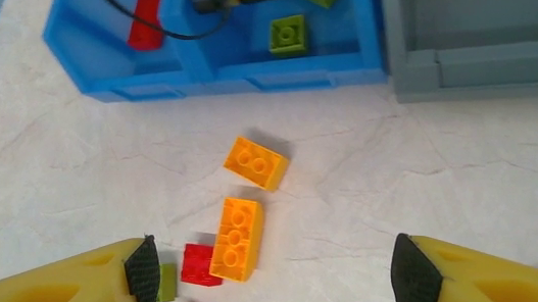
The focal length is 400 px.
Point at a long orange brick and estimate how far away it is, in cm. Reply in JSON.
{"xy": [237, 239], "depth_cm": 32.9}
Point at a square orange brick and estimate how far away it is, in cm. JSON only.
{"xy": [255, 161], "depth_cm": 34.3}
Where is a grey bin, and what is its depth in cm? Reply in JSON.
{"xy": [517, 70], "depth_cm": 25.0}
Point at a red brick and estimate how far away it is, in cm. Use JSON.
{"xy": [146, 38], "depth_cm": 44.6}
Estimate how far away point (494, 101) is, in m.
0.298
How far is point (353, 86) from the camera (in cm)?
35.0
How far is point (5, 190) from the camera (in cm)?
50.0
